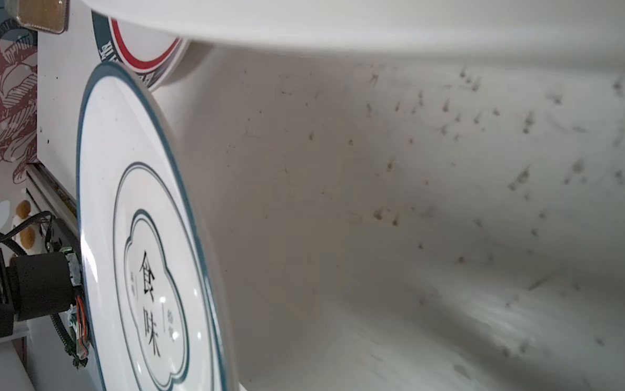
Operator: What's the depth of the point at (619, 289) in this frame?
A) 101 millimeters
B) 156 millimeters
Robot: A) 101 millimeters
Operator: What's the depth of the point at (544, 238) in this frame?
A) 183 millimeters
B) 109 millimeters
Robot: B) 109 millimeters
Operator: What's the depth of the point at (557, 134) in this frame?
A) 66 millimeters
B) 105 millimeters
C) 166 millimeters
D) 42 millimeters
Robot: B) 105 millimeters
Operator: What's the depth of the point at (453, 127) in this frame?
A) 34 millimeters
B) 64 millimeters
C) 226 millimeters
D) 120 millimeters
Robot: D) 120 millimeters
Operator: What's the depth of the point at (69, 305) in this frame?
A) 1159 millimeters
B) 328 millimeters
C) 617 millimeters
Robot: B) 328 millimeters
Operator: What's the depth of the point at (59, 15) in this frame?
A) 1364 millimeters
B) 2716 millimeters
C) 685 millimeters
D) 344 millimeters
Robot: D) 344 millimeters
